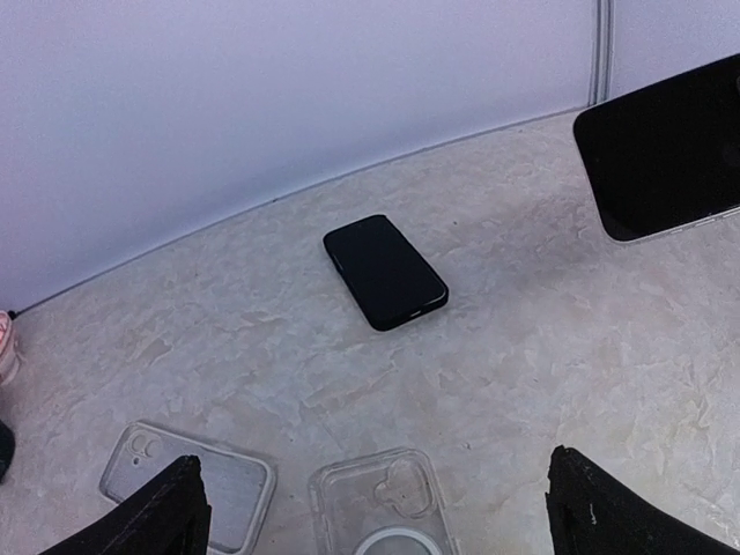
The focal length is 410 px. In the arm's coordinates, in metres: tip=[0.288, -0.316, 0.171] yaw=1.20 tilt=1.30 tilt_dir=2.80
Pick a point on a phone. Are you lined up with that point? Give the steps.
Phone: pixel (394, 286)
Spot straight below the gripper: below the picture
Offset right in the picture ≈ 0.004 m
Offset up in the picture ≈ 0.232 m
Picture right, in the arm's axes = (cos(yaw), sin(yaw)) = (cos(1.20), sin(1.20)) = (0.362, 0.932)
Picture up, in the arm's axes = (-sin(yaw), cos(yaw)) = (-0.932, 0.362)
Move = offset right × picture right + offset up × picture up = 0.004 × (0.362, 0.932) + 0.232 × (-0.932, 0.362) = (-0.215, 0.088) m
Goal = tip + move = (0.288, -0.316) + (-0.215, 0.088) = (0.073, -0.228) m
Distance to move = √((-0.215)² + 0.088²) = 0.232 m
Lined up (within 0.02 m)? 0.232 ≥ 0.02, so no
